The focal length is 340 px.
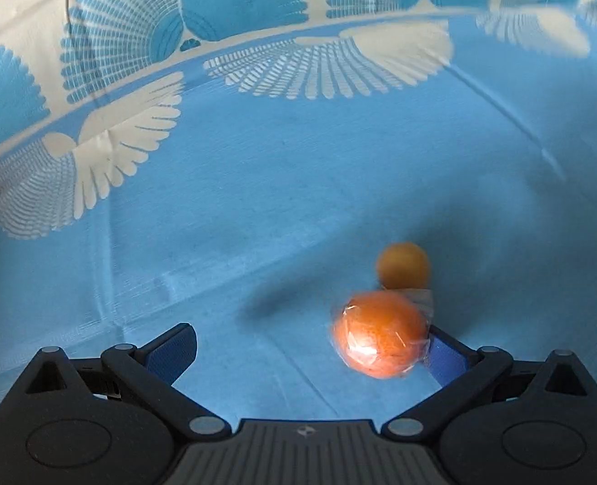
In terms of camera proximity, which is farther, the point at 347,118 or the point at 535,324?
the point at 347,118

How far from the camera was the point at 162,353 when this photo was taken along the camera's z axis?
0.106 m

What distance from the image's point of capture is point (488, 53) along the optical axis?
271mm

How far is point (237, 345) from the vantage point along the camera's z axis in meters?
0.159

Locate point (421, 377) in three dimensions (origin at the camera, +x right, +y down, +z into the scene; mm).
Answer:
(54, 60, 135)

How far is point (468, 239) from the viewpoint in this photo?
0.552 ft

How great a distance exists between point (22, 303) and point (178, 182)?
0.160 meters

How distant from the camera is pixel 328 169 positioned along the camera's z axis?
0.211 metres

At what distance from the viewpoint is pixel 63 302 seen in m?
0.189

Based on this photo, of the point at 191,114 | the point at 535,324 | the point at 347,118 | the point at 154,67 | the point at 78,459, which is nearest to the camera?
the point at 78,459

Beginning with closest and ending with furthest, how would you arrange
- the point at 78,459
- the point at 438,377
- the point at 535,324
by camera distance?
the point at 78,459
the point at 438,377
the point at 535,324

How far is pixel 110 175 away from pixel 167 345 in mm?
200

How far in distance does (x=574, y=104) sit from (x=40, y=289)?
0.482 m

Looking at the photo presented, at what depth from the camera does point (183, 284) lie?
183mm

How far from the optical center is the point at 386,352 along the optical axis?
0.398 feet

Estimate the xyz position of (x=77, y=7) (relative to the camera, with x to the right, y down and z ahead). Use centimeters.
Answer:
(-22.1, -23.3, 21.9)

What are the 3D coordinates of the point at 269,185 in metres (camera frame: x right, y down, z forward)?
(-0.018, -0.036, 0.212)

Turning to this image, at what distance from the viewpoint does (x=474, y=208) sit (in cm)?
17.8

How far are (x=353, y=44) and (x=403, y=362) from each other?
0.305 meters

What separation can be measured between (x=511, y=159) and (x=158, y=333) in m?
0.247

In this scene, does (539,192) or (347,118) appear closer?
(539,192)

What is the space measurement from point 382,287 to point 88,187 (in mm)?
248

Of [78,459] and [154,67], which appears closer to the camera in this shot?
[78,459]
